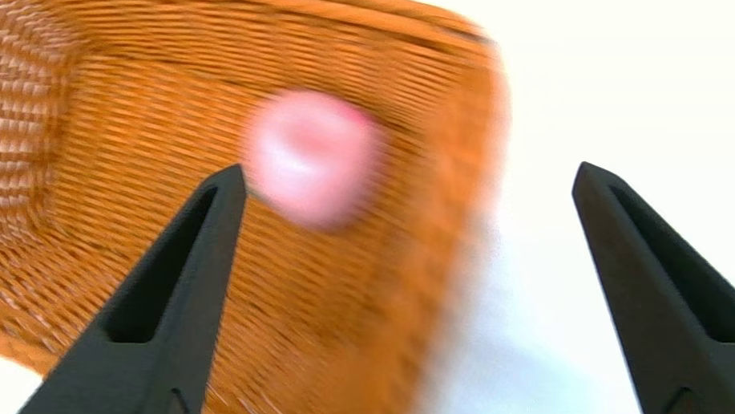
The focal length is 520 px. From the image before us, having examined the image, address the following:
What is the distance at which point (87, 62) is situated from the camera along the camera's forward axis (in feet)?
1.046

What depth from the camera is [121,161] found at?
0.313 metres

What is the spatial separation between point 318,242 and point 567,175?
0.139 metres

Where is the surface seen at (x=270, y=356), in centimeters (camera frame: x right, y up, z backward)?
(-4.8, -7.4, -25.7)

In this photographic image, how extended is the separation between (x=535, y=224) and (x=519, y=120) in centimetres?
5.7

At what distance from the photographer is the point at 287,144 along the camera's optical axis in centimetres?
24.9

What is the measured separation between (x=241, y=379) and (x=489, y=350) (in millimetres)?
132

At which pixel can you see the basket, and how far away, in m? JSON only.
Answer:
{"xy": [6, 152], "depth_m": 0.293}

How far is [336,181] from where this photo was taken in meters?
0.250

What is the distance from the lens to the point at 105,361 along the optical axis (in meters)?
0.073

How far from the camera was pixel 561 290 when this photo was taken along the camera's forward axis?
0.905 feet

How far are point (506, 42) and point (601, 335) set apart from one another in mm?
165

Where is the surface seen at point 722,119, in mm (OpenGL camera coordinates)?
(180, 45, -263)

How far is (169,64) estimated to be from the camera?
0.306 meters

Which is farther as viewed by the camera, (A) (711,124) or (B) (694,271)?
(A) (711,124)

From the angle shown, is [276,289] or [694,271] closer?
[694,271]

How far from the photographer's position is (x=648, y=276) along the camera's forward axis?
0.315 ft

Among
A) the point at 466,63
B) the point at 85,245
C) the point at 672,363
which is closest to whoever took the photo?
the point at 672,363
